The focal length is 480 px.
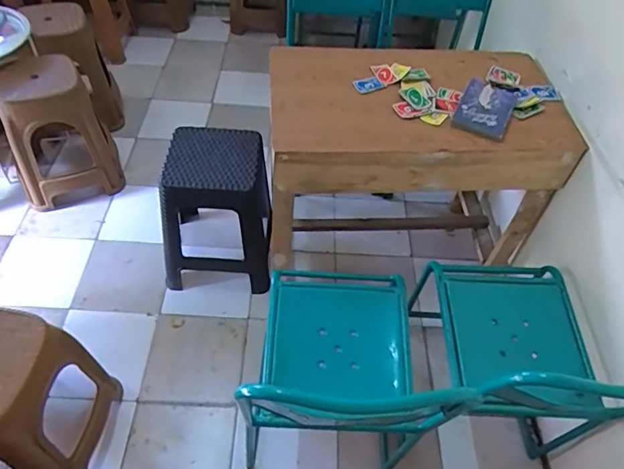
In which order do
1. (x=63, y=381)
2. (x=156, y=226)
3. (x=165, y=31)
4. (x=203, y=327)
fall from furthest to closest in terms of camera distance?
(x=165, y=31), (x=156, y=226), (x=203, y=327), (x=63, y=381)

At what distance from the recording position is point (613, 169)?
1116 millimetres

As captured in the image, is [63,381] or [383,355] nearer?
[383,355]

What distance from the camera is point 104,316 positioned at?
1.562 metres

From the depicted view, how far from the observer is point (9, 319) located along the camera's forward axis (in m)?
1.043

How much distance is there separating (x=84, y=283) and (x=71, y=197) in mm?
388

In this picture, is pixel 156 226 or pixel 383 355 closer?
pixel 383 355

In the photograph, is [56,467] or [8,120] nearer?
[56,467]

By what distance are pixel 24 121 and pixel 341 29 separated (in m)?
1.557

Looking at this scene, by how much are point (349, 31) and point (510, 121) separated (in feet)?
4.900

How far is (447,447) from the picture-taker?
4.482ft

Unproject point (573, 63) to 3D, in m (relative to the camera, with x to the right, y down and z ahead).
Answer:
(0.707, -0.463, 1.309)

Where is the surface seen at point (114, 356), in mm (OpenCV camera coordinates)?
(-602, 371, 1479)

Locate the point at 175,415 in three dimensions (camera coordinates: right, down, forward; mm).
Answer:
(-386, 511, 1370)

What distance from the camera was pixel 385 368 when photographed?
1064mm

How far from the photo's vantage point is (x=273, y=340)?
1.122 meters

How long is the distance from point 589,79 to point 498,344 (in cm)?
73.0

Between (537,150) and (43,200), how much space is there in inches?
65.72

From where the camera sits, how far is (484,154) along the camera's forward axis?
1193 mm

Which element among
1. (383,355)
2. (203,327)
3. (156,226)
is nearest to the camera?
(383,355)

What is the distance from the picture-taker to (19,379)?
38.38 inches

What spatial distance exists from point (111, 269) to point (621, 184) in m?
1.513

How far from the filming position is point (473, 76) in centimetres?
135.7
